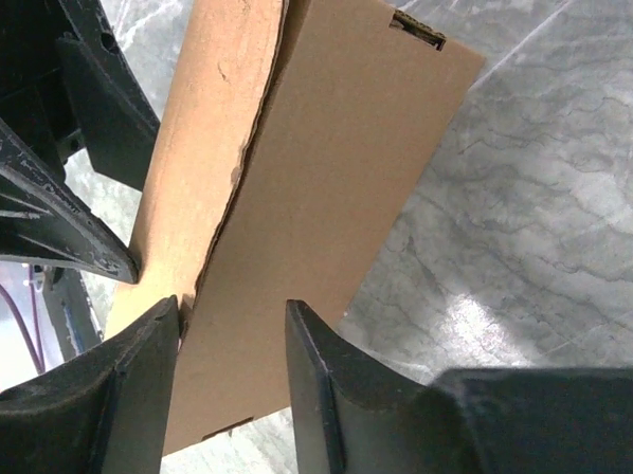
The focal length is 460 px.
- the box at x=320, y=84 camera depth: 4.8 inches.
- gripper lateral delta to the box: Right by 0.9 inches.
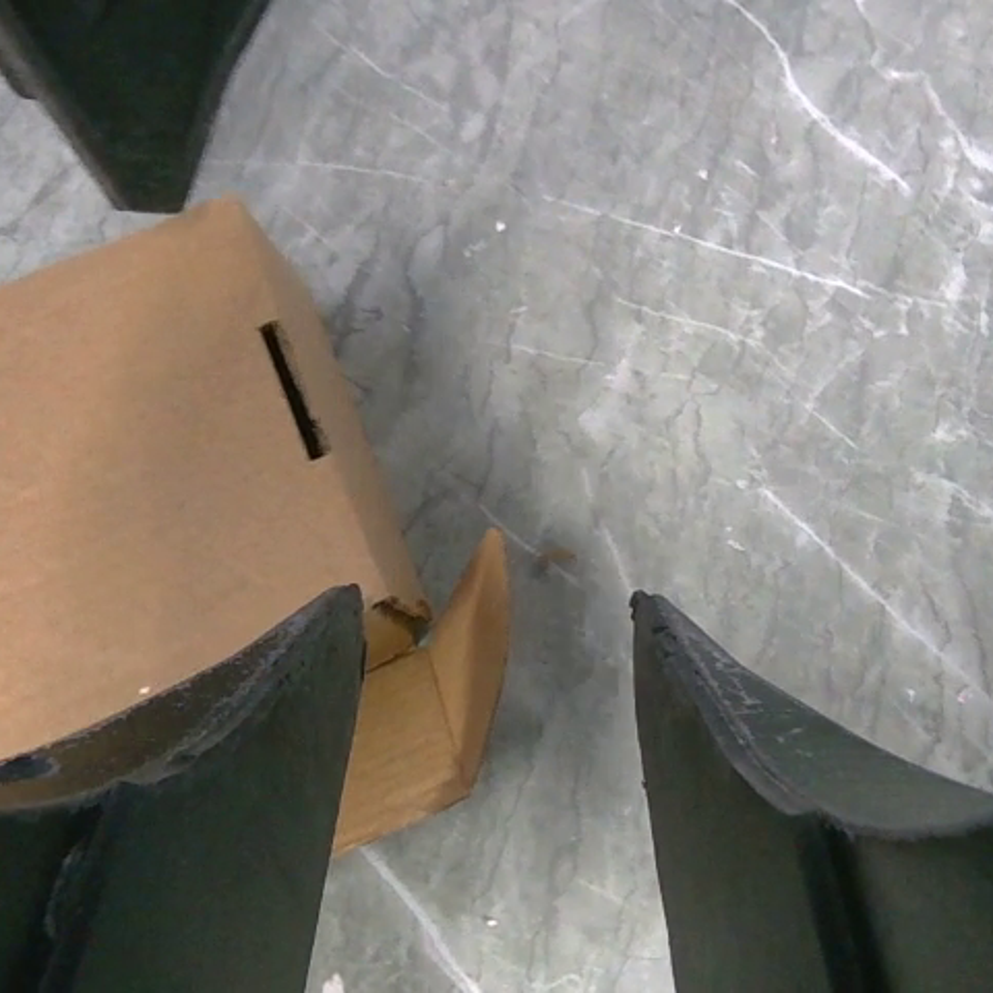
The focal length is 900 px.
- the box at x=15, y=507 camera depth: 6.6 inches.
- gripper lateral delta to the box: Left by 3.6 inches.
